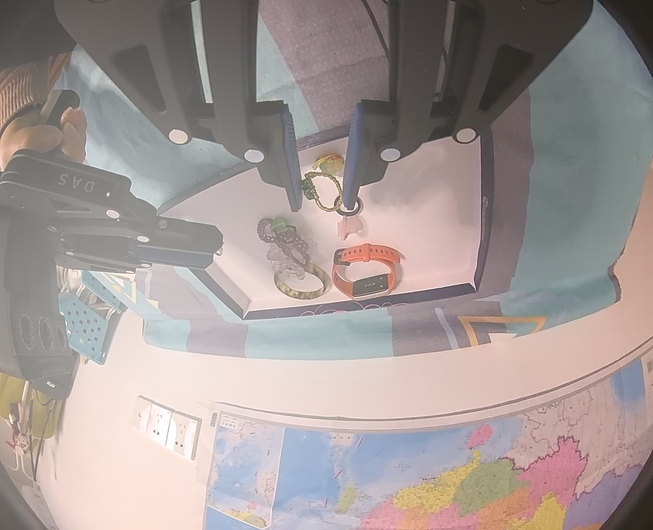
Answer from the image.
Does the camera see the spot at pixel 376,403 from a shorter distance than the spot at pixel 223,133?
no
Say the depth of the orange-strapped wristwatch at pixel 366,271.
roughly 269 mm
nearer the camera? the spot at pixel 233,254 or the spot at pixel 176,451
the spot at pixel 233,254
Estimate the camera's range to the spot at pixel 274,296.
roughly 327 mm
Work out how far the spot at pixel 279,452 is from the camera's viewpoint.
roughly 294 mm
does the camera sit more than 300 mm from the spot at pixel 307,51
no
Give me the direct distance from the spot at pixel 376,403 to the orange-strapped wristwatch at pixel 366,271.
roughly 190 mm
